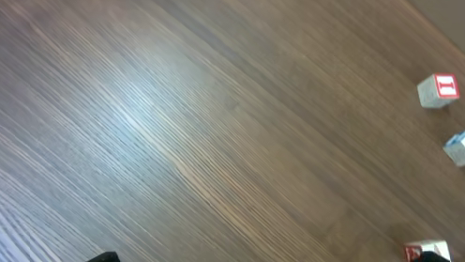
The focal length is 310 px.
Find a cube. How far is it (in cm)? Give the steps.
Position in the image: (437, 88)
Edges: (435, 74), (441, 106)
Apparent size = √((441 − 435)² + (106 − 74)²) = 33 px
True size ≈ 4.0 cm
Depth = focal length × true size / apparent size = 310 × 4.0 / 33 = 37.6 cm
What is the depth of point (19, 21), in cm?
30.4
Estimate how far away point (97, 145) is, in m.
0.291
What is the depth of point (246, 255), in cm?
29.5
